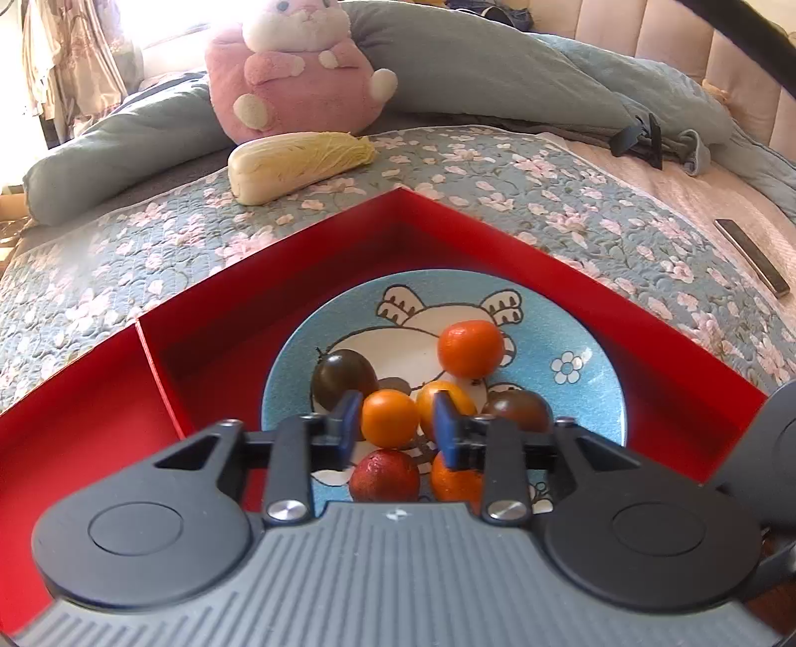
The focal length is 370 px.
Operator: Can you estimate how wide the orange fruit at (471, 349) actually is?
Robot: Around 3.9 cm across.
Operator: Kindly provide the distance between the floral quilt at (606, 237) and the orange fruit at (471, 349).
Robot: Roughly 26.4 cm in a straight line.
Operator: How far is the orange tomato at (448, 486) from where the picture was taken?
Robot: It's about 15.3 cm away.
Operator: Which is closer to the camera if you compare the orange fruit at (471, 349) and the plate at (393, 317)?
Robot: The orange fruit is nearer the lens.
Operator: From where this photo was taken, how far away is the floral quilt at (606, 237)?
Robot: Looks like 36.1 cm.
